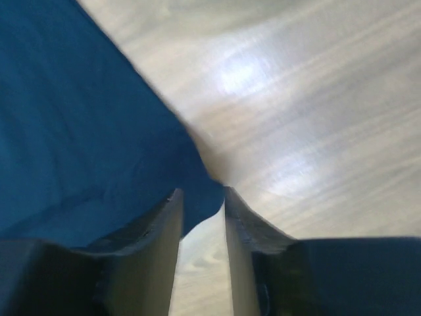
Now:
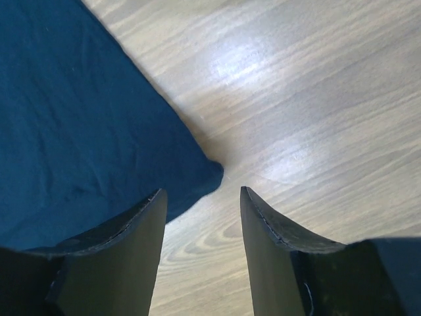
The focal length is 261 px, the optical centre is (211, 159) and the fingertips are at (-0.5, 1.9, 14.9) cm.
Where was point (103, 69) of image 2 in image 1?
[117, 88]
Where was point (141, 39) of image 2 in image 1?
[153, 61]
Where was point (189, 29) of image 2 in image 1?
[199, 51]
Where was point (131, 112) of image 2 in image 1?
[143, 129]
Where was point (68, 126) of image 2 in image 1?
[80, 141]
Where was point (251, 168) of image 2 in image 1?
[258, 183]
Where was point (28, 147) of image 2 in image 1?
[42, 161]
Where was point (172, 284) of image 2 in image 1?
[183, 297]
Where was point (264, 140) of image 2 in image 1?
[271, 156]
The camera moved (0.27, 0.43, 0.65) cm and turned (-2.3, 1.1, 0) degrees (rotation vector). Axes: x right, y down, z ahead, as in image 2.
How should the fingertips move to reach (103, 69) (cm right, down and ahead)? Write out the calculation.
Match in image 1: (117, 88)
Lens distortion: small
Corrected for the turn = (117, 88) rotated by (2.3, -1.1, 0) degrees = (110, 76)
Shift in x = 110 − 103 = 7 px, too small to triangulate
Depth ≈ 21.2 cm
Right of the camera ≈ -8.9 cm
Down from the camera ≈ -7.4 cm
Offset = (right, down, depth) − fingertips = (-8.9, -7.4, 21.2) − (-0.5, 1.9, 14.9) = (-8.4, -9.3, 6.3) cm
Would the fingertips close on that exact spot? no
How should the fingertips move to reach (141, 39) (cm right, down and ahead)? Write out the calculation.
Match in image 1: (153, 61)
Lens distortion: small
Corrected for the turn = (153, 61) rotated by (2.3, -1.1, 0) degrees = (147, 48)
Shift in y = 48 − 39 = 9 px, too small to triangulate
Depth ≈ 20.7 cm
Right of the camera ≈ -5.7 cm
Down from the camera ≈ -9.6 cm
Offset = (right, down, depth) − fingertips = (-5.7, -9.6, 20.7) − (-0.5, 1.9, 14.9) = (-5.2, -11.5, 5.8) cm
Would the fingertips close on that exact spot? no
